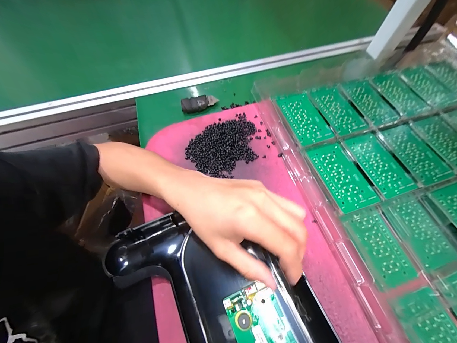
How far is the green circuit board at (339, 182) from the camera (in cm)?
29.3
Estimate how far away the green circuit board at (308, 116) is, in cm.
34.5
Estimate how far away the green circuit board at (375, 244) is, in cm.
26.0
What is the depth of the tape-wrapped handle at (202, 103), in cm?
39.6
